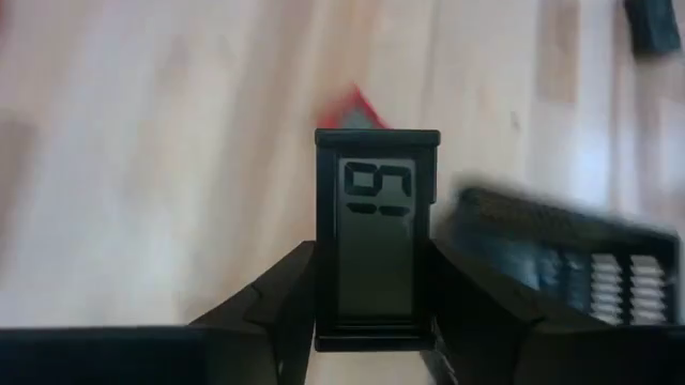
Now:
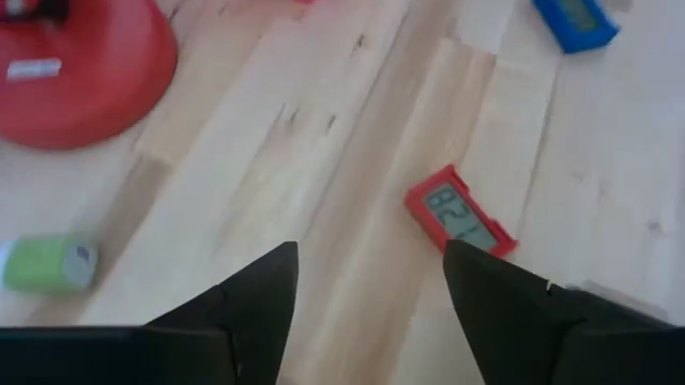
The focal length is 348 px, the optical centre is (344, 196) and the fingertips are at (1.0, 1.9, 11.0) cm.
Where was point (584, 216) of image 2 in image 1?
[467, 120]
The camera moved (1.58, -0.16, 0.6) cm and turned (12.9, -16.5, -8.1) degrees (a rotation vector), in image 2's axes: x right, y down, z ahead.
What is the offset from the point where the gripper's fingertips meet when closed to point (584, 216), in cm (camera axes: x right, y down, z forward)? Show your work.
Match in image 1: (467, 120)
Lens distortion: small, but the shift is too small to rely on once the turn is undone
Depth ≈ 22.0 cm
Right of the camera ≈ 15.4 cm
Down from the camera ≈ 1.3 cm
Offset = (right, down, depth) − fingertips = (15.4, 1.3, 22.0) − (1.0, 1.9, 11.0) = (14.4, -0.6, 11.0) cm
Is that point where the fingertips would close? no
